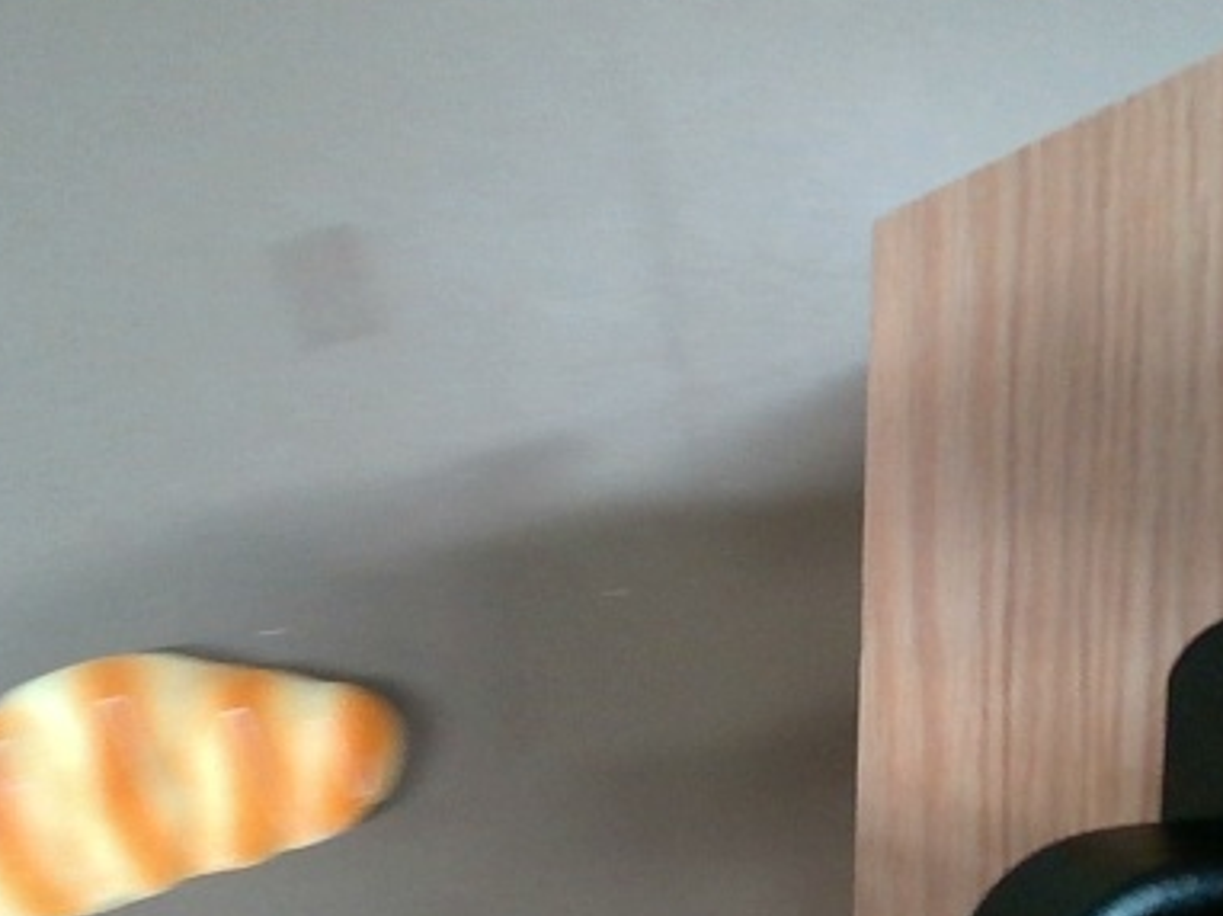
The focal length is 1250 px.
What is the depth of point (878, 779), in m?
0.20
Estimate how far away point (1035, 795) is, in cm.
16.7
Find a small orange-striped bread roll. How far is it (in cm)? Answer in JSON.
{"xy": [132, 776], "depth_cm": 29.7}
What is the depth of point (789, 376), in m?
0.37
